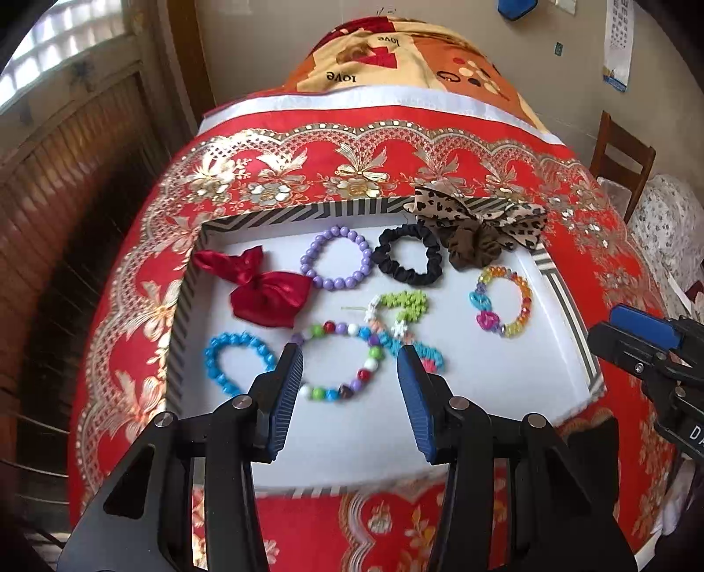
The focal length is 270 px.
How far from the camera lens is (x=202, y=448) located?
65mm

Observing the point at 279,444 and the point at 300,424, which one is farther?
the point at 300,424

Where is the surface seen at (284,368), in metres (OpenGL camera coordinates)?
(-0.025, -0.030, -0.099)

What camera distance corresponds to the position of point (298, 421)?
0.171 meters

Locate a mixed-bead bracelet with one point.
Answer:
[339, 361]

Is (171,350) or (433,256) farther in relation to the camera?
(433,256)

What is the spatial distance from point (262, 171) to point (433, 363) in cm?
31.0

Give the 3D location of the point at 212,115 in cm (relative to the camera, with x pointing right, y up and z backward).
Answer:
(-24.1, 30.8, -36.6)

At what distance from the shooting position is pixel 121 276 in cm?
24.1

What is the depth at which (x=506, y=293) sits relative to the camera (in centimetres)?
22.7

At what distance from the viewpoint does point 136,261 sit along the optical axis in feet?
0.831

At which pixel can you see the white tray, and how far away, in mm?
(506,387), 180 mm

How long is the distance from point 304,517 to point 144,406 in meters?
0.159

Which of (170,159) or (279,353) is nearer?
(279,353)

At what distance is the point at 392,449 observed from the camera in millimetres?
161

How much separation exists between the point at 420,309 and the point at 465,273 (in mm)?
64

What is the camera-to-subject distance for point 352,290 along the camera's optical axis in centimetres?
22.9

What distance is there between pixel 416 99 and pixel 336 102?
128 millimetres

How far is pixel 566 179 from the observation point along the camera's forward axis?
1.138 feet
